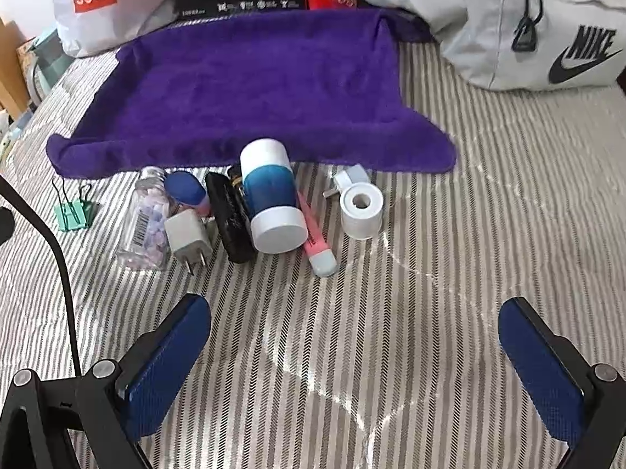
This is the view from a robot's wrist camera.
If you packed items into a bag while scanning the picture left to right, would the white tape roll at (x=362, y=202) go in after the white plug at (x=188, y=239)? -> Yes.
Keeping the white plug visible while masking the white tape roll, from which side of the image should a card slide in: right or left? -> Right.
